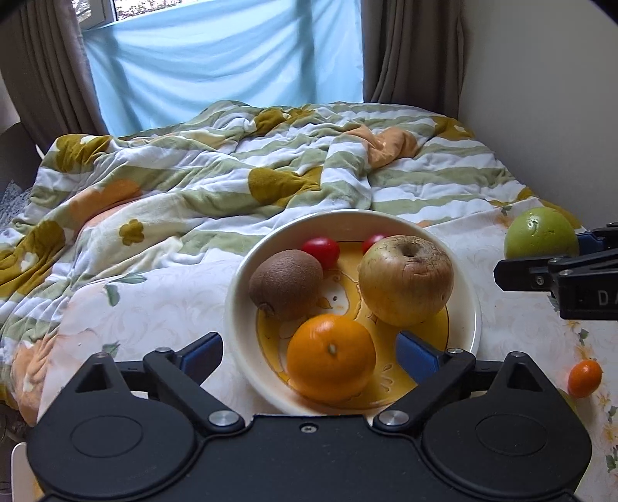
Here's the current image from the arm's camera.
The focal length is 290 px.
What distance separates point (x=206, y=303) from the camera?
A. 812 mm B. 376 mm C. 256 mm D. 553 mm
C
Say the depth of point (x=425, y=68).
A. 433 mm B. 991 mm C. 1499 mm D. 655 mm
B
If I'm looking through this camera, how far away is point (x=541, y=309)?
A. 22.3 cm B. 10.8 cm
A
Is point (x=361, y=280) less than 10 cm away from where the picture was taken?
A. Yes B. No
B
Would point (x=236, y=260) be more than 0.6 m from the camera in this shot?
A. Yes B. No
B
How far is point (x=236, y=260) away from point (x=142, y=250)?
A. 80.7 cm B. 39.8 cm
B
